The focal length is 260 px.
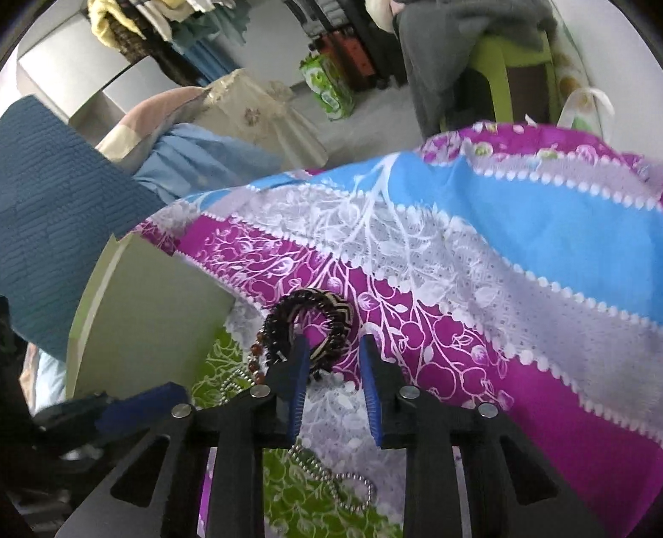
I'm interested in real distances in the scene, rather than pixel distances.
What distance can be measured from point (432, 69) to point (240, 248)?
1.579ft

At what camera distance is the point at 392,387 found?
82 millimetres

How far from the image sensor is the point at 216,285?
20.3 cm

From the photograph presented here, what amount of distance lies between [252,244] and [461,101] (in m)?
0.584

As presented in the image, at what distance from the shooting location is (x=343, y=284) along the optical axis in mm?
168

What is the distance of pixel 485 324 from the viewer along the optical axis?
10.8 cm

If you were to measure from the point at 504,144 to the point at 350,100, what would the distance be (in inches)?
51.48

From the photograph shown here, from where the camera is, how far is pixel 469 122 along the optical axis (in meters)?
0.523

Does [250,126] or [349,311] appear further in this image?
[250,126]

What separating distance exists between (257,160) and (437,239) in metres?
0.502

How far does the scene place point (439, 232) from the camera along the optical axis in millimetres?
141

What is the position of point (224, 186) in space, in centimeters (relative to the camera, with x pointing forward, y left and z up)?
(50.3, 22.8, 17.7)

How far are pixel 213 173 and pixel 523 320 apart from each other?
559mm

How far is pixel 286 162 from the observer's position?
0.722 meters

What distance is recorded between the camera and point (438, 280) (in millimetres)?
142

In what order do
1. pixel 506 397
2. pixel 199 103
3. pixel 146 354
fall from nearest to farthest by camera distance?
pixel 506 397, pixel 146 354, pixel 199 103

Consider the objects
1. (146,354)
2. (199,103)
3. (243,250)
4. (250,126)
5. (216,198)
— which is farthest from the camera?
(250,126)

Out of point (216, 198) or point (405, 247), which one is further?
point (216, 198)

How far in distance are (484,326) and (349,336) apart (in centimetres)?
7.9

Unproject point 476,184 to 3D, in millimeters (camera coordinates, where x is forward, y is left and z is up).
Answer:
(146, -95, 56)

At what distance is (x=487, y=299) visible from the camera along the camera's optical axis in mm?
106

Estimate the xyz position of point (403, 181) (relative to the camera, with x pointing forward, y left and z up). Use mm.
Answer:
(180, -53, 65)

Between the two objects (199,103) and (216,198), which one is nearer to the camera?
(216,198)
